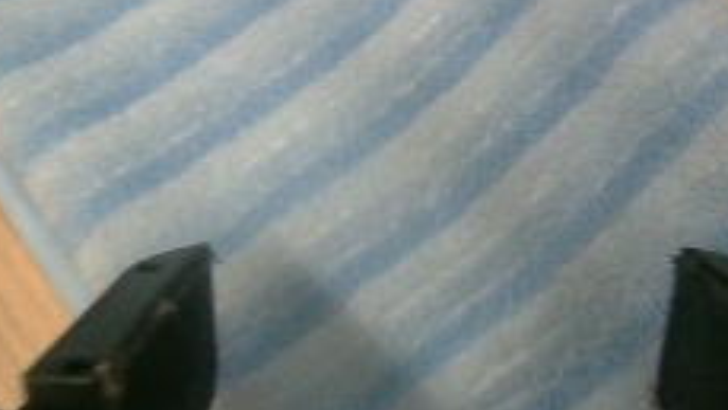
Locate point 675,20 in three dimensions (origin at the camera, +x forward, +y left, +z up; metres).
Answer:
(0.147, -0.065, 0.038)

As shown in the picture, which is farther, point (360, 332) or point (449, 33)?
point (449, 33)

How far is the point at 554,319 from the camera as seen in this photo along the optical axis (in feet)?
0.42

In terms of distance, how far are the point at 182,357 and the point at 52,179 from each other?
83 mm

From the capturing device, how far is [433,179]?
0.14 m

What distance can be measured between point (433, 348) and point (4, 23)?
0.416 feet

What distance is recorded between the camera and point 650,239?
13.1cm

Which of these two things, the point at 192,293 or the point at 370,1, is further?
the point at 370,1

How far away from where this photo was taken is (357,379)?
0.13 m

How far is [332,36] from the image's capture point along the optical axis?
0.512 ft

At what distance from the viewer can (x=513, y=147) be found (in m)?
0.14

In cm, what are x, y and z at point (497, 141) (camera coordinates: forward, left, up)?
(14.3, -2.7, 1.3)

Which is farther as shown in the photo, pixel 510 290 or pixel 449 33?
pixel 449 33

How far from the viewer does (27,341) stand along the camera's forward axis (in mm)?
140

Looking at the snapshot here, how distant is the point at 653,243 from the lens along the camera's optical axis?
0.429 ft

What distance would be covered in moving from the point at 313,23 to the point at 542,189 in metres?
0.06

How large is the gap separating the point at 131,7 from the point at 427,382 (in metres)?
0.11

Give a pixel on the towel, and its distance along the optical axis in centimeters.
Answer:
[414,87], 14.9 centimeters
